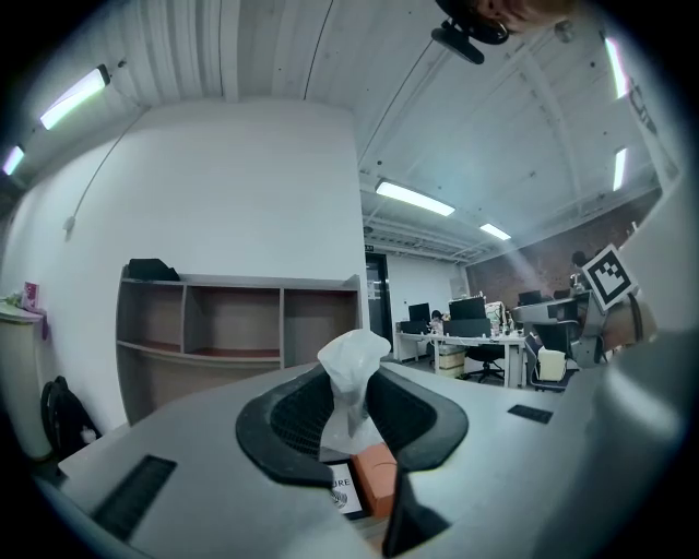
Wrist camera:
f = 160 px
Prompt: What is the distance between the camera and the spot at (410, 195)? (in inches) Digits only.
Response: 65.2

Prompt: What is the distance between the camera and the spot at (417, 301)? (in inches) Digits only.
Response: 158.5

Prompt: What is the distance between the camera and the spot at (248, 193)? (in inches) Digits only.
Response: 24.3

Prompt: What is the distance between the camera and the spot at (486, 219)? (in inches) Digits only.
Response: 106.7

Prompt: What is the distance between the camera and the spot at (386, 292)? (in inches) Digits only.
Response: 151.7

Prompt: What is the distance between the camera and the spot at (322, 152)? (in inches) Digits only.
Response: 32.4

